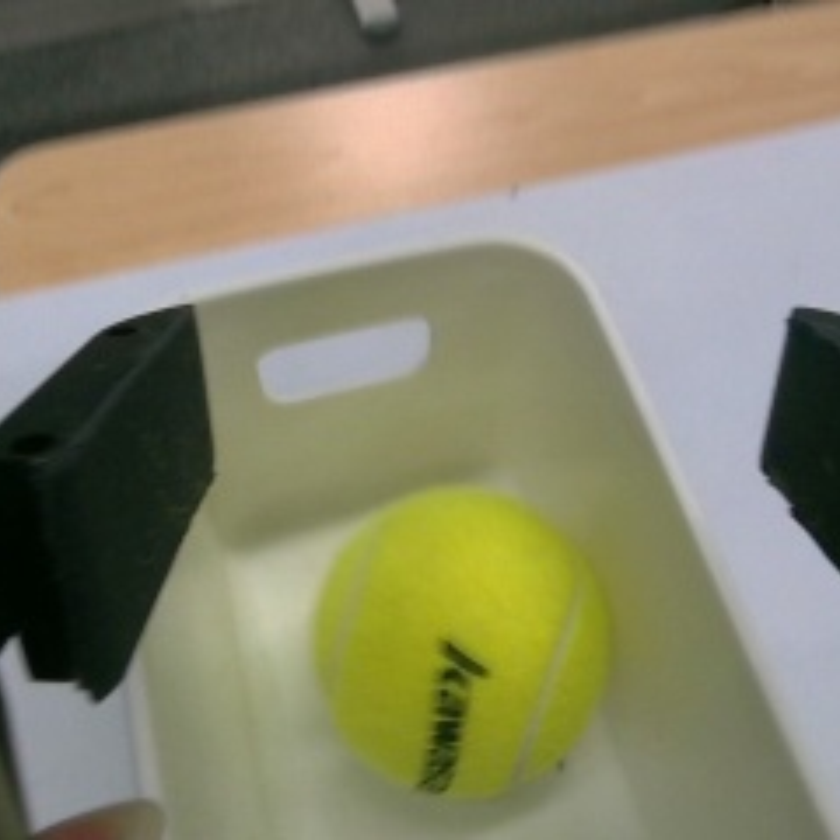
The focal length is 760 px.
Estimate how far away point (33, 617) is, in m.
0.07
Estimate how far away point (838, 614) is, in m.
0.21
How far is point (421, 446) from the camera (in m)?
0.21
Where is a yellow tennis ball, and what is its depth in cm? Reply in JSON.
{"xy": [463, 624], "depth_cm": 14.8}
